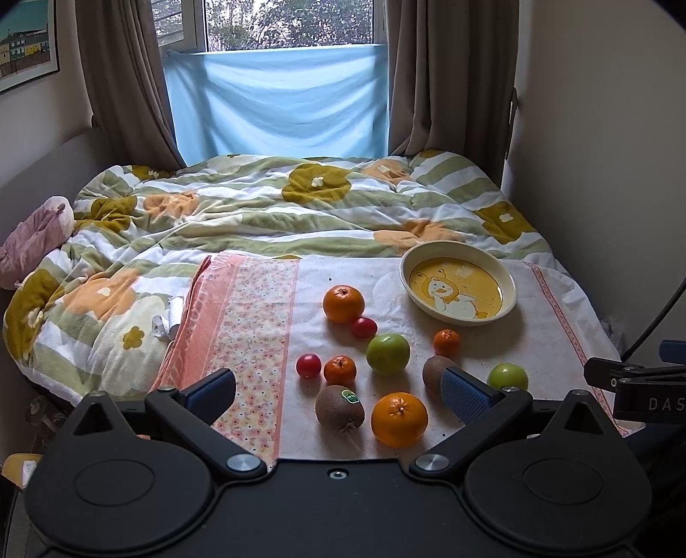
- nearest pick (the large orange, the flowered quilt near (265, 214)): large orange
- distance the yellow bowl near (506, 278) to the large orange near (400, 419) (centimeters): 32
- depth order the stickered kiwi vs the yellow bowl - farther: yellow bowl
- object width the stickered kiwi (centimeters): 5
